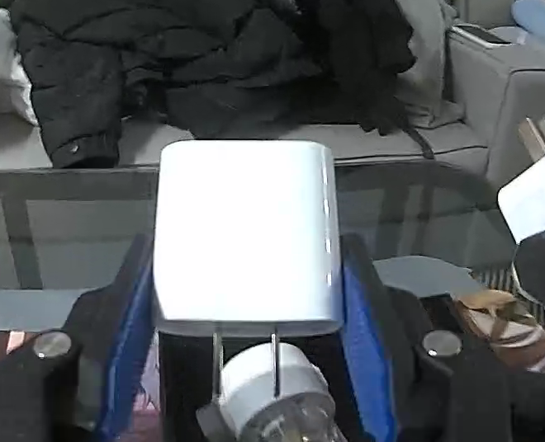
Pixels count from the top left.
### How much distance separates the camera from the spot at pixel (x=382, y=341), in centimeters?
approximately 8.7cm

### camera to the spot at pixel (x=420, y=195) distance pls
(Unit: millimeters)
approximately 585mm

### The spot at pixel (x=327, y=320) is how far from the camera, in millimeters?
approximately 105mm

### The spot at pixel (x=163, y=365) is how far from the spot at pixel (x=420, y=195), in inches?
approximately 16.5in

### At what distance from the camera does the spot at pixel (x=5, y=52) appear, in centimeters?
approximately 85.0cm

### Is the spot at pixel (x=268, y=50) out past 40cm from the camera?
yes

